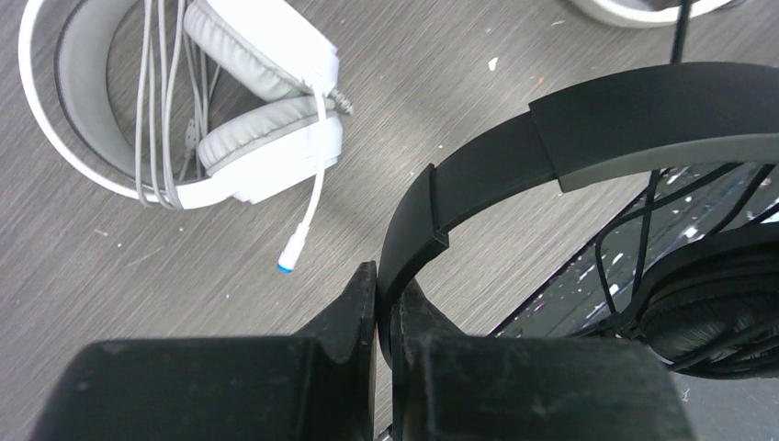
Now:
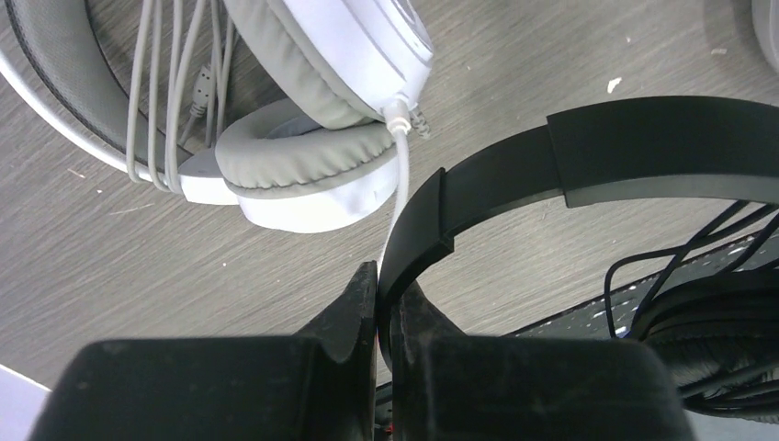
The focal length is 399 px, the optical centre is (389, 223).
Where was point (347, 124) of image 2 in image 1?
[281, 94]
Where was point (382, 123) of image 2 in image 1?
[310, 95]
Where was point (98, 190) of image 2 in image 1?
[118, 244]
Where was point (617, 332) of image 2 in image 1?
[612, 292]
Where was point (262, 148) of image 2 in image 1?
[226, 124]
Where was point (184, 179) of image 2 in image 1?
[179, 189]
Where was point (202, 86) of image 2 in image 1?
[190, 133]
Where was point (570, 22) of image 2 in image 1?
[441, 28]
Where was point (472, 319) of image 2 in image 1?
[465, 308]
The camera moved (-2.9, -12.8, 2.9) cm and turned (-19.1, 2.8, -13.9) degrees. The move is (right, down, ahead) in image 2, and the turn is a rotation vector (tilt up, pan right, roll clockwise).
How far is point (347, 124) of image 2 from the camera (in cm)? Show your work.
In image 1: (281, 94)
Lens distortion: small
Corrected for the turn = (281, 94) rotated by (19.1, -2.8, 13.9) degrees = (296, -113)
Disparity in y = -113 - 124 = -237 px
Pixels from centre = -113 - 223 = -336 px
Depth = (focal length * move down - pixels from centre * move ahead) / disparity = (399 * (-12.8) - (-336) * 2.9) / (-237) = (-5107.2 - (-974.4)) / (-237) = -4132.8 / (-237) = 17.4 cm
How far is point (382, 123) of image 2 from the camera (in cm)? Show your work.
In image 1: (310, 95)
Lens distortion: small
Corrected for the turn = (310, 95) rotated by (19.1, -2.8, 13.9) degrees = (330, -101)
Disparity in y = -101 - 123 = -224 px
Pixels from centre = -101 - 223 = -324 px
Depth = (focal length * move down - pixels from centre * move ahead) / disparity = (399 * (-12.8) - (-324) * 2.9) / (-224) = (-5107.2 - (-939.6)) / (-224) = -4167.6 / (-224) = 18.6 cm
